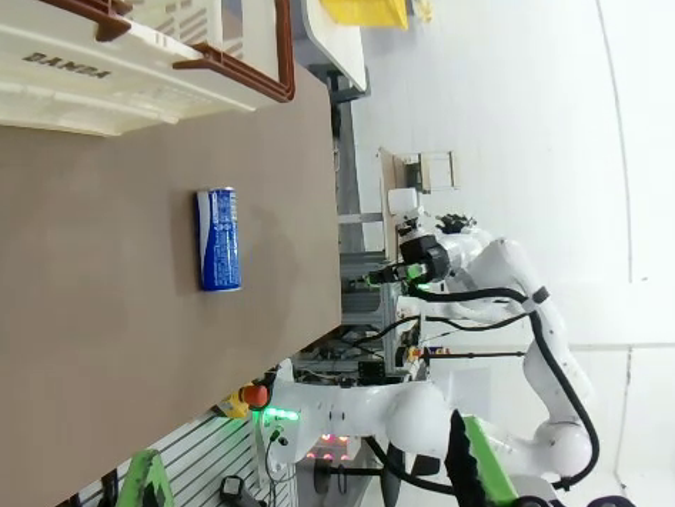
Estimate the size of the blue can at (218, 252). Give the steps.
Real size ≈ 13.0 cm
Opposite edges: (215, 189), (221, 290)
Size in the image = √((221 - 215)² + (290 - 189)²) = 101 px
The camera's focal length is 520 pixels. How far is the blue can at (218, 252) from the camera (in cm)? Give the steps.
Distance = focal length · real size / size in the image = 520 · 13.0 / 101 = 66.9 cm
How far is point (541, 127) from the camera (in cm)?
379.3
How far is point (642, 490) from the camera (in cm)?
362.5
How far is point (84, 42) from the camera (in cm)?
23.3
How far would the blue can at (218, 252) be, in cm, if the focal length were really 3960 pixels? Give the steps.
Distance = focal length · real size / size in the image = 3960 · 13.0 / 101 = 509.7 cm
